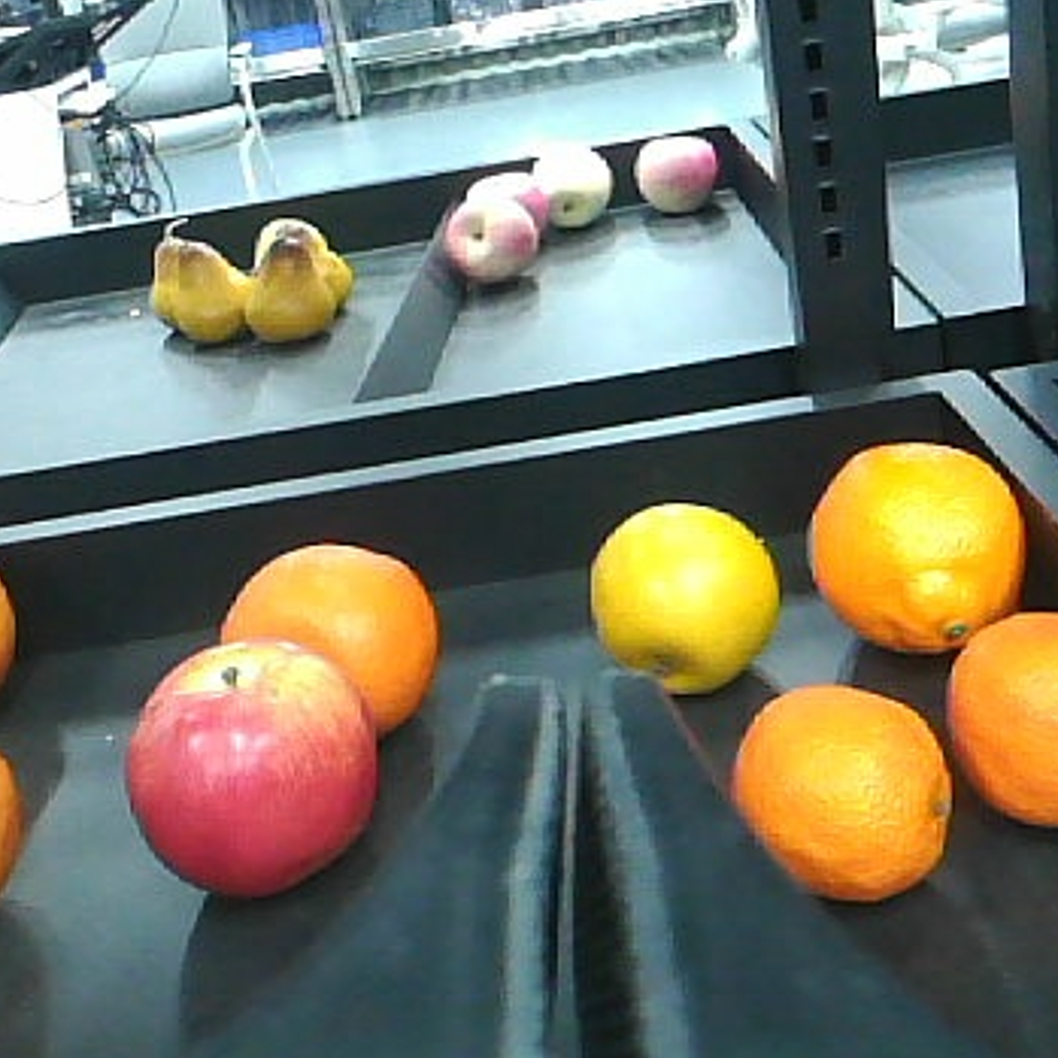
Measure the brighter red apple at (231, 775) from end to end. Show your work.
Real size ≈ 9.4 cm
Edge pixels: (137, 823), (365, 709)
Size in the image = √((365 - 137)² + (823 - 709)²) = 255 px
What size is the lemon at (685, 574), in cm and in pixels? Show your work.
Real size ≈ 8.3 cm
Edge pixels: (685, 504), (685, 692)
Size in the image = 692 - 504 = 188 px
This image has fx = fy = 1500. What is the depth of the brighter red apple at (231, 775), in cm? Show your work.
Depth = focal length × real size / size in the image = 1500 × 9.4 / 255 = 55.3 cm
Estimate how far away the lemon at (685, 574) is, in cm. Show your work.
Depth = focal length × real size / size in the image = 1500 × 8.3 / 188 = 66.2 cm
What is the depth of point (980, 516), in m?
0.65
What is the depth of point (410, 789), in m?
0.65
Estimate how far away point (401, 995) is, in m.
0.07
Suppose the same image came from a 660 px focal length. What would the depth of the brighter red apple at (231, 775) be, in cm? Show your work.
Depth = focal length × real size / size in the image = 660 × 9.4 / 255 = 24.3 cm
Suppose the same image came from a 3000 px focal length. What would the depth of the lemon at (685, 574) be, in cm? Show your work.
Depth = focal length × real size / size in the image = 3000 × 8.3 / 188 = 132.4 cm
